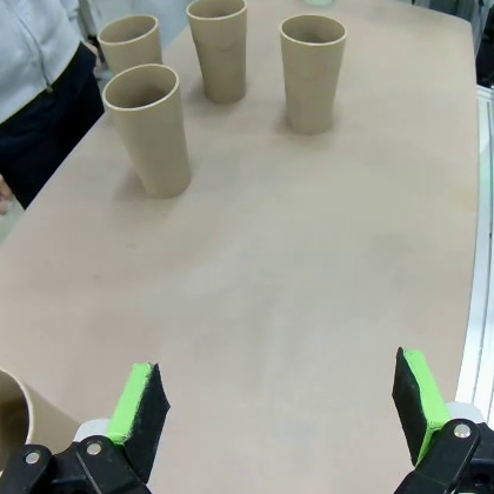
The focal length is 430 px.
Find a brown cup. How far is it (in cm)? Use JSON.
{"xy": [160, 167], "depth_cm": 51.1}
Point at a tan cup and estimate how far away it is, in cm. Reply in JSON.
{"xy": [304, 81], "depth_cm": 53.4}
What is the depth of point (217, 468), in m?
0.372
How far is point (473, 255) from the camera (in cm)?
48.4
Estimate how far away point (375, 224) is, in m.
0.521
